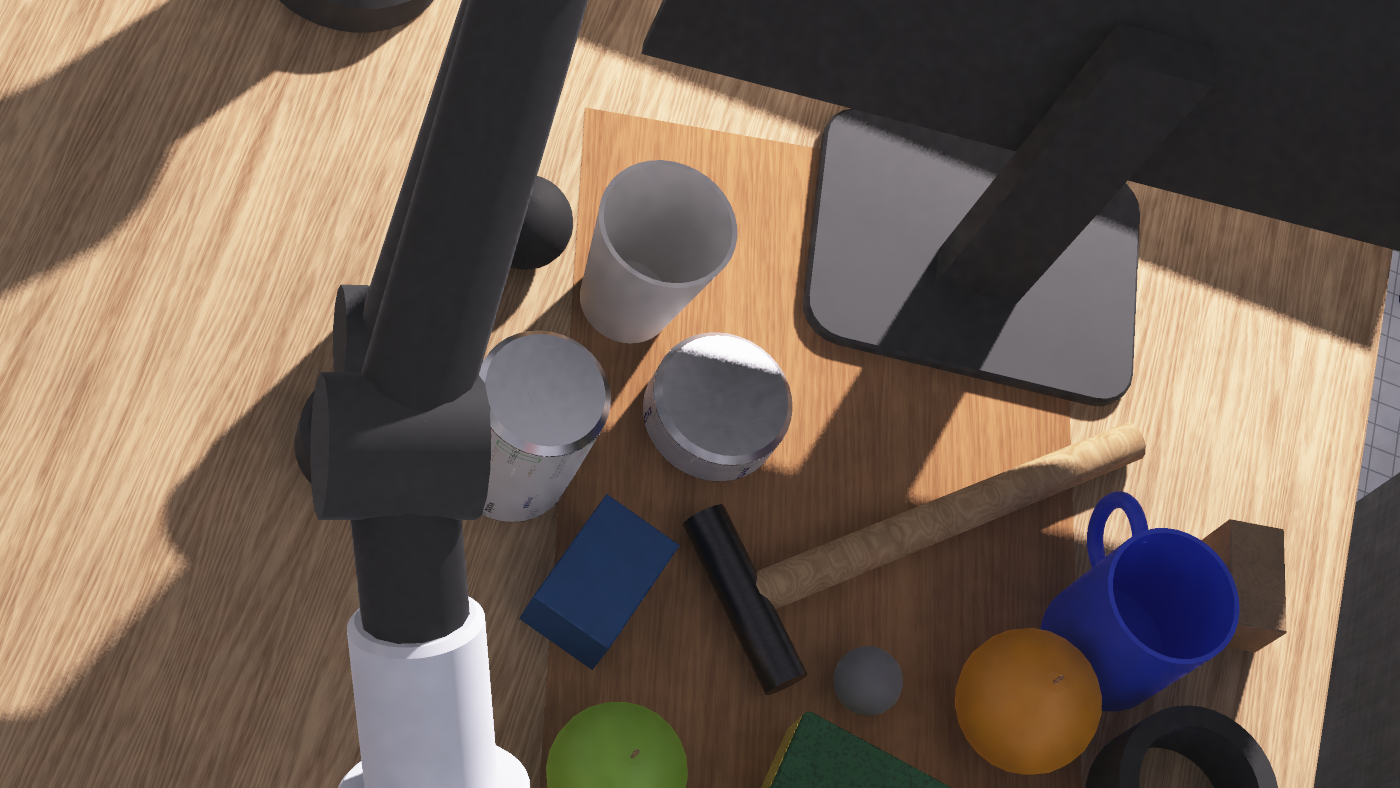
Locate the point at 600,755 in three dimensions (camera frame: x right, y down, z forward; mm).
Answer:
(-52, 190, 1223)

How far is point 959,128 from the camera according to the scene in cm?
135.2

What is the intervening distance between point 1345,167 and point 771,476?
37.9cm

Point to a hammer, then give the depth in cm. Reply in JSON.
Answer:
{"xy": [877, 545], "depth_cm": 136.4}

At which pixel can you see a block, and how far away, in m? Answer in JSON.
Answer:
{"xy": [599, 582], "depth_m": 1.291}

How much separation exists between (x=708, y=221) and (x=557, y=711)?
0.297 m

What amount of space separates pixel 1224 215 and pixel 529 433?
22.28 inches

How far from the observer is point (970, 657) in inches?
52.63

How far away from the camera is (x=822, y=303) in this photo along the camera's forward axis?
1.438m

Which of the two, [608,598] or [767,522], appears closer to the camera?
[608,598]

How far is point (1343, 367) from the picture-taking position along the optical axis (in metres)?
1.539

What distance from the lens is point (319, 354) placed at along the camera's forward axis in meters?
1.346

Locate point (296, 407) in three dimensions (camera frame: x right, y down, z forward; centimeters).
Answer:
(-23.0, 0.8, 132.9)

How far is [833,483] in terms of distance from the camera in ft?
4.599

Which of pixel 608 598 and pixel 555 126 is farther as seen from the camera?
pixel 555 126

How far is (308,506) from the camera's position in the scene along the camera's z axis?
4.288 ft

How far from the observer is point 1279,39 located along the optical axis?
48.75 inches

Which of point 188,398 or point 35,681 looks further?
point 188,398

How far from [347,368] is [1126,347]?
21.73 inches
